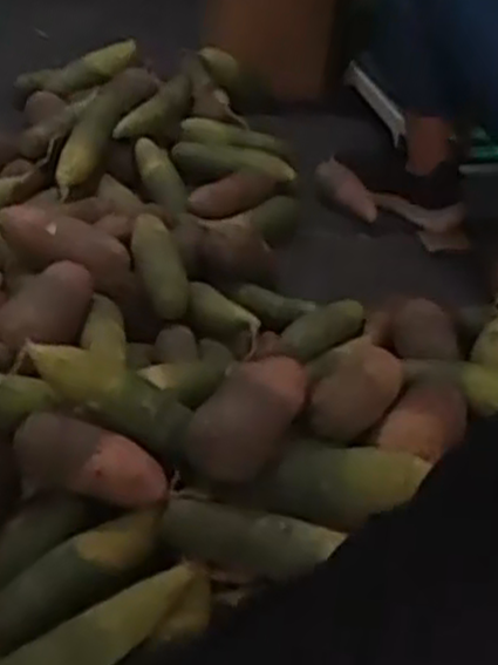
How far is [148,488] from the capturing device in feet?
2.680

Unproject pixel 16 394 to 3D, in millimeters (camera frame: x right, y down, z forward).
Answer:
(-224, 60, 877)

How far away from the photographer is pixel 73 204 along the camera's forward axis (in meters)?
1.326

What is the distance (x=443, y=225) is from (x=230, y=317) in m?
0.517

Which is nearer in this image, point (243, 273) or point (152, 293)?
point (152, 293)

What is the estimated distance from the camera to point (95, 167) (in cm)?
140.1

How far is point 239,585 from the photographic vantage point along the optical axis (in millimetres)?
853

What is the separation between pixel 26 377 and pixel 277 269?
551 mm

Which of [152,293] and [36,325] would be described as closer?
[36,325]

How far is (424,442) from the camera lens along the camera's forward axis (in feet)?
2.881

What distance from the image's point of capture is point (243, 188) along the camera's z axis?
1.389m

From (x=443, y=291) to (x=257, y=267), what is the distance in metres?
0.305

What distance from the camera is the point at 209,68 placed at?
1659 millimetres

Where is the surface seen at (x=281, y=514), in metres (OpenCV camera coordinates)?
(0.029, 0.163, 0.827)

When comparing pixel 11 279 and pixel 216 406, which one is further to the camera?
pixel 11 279

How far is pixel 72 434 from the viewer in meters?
0.820

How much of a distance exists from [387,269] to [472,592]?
4.091ft

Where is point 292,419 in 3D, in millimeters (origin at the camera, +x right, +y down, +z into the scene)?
(40, 80, 854)

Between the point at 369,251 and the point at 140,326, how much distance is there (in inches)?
18.78

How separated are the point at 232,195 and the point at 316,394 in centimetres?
56.3

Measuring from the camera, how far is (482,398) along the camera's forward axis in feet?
3.180

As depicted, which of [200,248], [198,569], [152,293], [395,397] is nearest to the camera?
[198,569]

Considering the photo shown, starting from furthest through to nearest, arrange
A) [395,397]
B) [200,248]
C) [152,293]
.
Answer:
[200,248] > [152,293] > [395,397]
